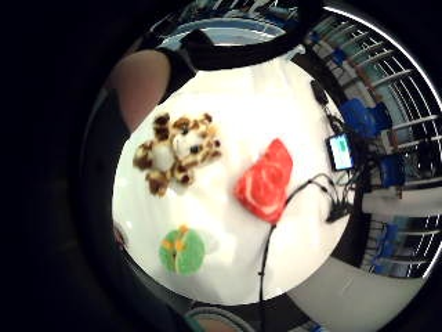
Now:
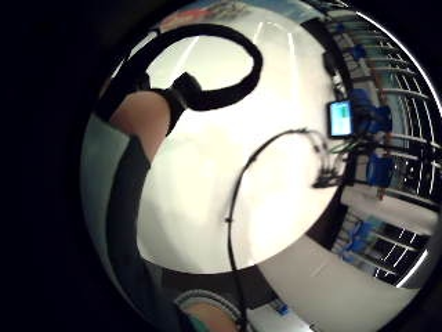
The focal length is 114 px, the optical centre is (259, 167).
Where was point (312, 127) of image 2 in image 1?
[317, 172]
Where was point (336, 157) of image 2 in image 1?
[343, 189]
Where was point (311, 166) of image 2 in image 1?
[322, 205]
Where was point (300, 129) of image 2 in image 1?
[306, 182]
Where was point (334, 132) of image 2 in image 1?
[338, 165]
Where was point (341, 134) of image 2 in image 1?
[344, 168]
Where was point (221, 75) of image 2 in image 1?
[231, 157]
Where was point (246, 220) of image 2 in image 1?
[272, 263]
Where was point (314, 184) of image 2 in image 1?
[328, 219]
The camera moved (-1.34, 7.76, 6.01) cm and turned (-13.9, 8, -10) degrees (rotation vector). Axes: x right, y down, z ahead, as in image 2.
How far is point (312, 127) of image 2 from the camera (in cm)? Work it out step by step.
Match in image 1: (317, 172)
Lens distortion: too large to triangulate
Depth ≈ 30.2 cm
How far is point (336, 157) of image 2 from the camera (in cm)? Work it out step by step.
Match in image 1: (343, 189)
Lens distortion: too large to triangulate
Depth ≈ 37.2 cm
